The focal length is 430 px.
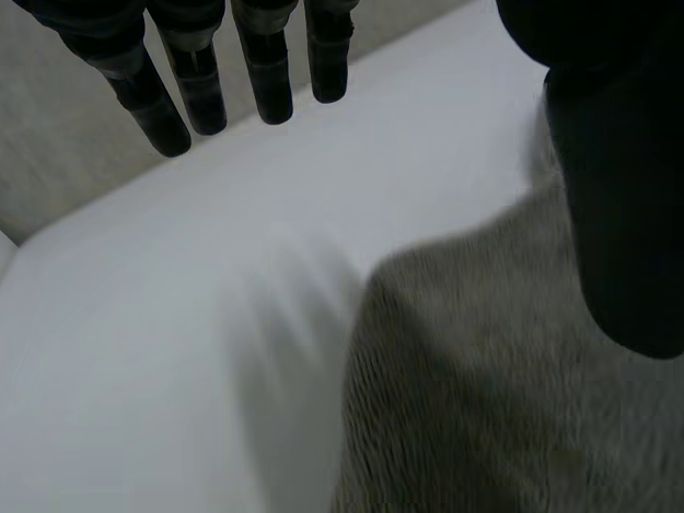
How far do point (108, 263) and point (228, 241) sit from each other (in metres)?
0.162

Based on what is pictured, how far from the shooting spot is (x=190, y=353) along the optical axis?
1.060 ft

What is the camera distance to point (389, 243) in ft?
1.104

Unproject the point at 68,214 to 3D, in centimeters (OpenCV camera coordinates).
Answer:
(-42.1, -6.4, 65.6)

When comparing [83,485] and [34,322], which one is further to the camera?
[34,322]

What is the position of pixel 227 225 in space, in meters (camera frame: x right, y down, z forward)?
(-0.122, -0.032, 0.456)

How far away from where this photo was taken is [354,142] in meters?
0.498

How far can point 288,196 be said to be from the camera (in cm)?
45.5

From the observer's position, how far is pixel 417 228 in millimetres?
339

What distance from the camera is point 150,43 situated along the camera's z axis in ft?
1.967

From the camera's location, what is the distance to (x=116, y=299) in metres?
0.422

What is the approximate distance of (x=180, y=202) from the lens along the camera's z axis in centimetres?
54.4

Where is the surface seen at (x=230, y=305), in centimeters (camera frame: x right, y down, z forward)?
(-9.2, 4.1, 35.3)

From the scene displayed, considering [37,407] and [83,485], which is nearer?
[83,485]

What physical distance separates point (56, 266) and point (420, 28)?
662mm

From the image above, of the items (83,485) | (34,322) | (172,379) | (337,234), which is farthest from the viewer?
(34,322)

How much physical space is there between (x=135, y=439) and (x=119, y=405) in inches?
1.58

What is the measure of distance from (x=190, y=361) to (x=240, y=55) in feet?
1.672

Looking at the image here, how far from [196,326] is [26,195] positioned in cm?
46.7

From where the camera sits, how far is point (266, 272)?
0.371 meters

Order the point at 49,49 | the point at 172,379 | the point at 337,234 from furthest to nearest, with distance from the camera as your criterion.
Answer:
the point at 49,49 > the point at 337,234 > the point at 172,379

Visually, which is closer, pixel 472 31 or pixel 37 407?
pixel 37 407

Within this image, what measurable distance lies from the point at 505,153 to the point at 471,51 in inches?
10.86
